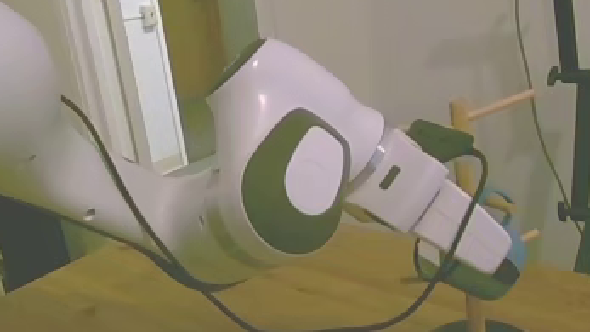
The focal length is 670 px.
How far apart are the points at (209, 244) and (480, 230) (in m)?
0.206
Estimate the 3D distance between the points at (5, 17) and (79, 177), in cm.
14.6
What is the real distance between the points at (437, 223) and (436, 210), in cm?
1.1
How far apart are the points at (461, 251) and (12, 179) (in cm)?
32.5
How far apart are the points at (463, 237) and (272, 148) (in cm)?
16.4
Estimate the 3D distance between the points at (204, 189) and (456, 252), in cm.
19.8
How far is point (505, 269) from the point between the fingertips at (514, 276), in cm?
2.4
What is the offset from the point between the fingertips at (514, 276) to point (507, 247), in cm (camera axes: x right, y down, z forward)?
-4.4, -5.2, -12.7
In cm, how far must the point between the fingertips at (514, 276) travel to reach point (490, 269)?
14.6
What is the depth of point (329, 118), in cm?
52.4
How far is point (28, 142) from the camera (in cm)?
41.3
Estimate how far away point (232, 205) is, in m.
0.464
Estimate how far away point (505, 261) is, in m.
0.631
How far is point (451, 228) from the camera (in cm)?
51.2
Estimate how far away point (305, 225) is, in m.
0.466
